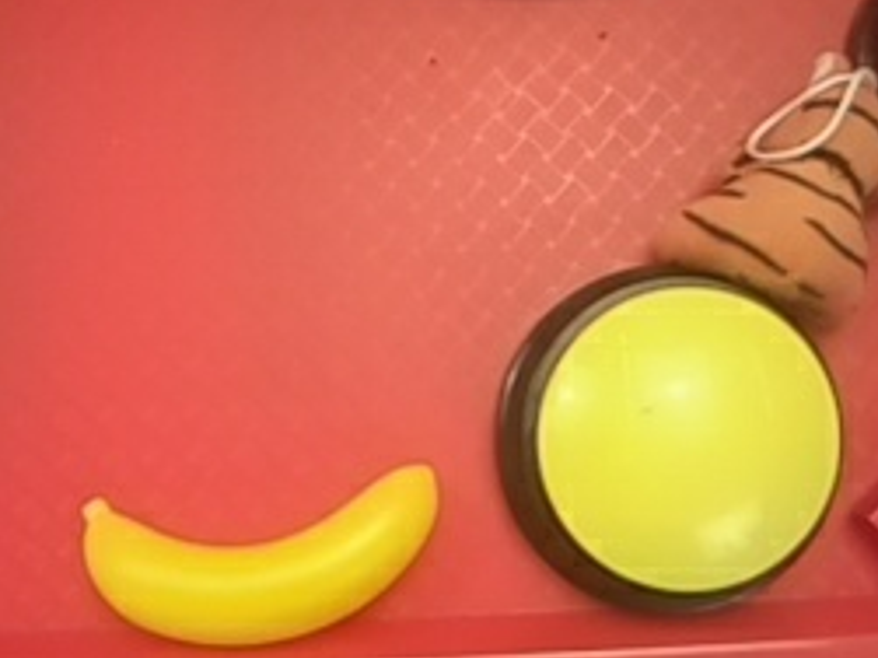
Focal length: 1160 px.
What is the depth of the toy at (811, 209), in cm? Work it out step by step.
Real size ≈ 4.0 cm
Edge pixels: (743, 146), (866, 260)
Size in the image = √((866 - 743)² + (260 - 146)²) = 168 px
Distance = focal length × real size / size in the image = 1160 × 4.0 / 168 = 27.6 cm
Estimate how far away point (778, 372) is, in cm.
26.7
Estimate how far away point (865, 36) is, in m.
0.297
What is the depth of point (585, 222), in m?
0.302
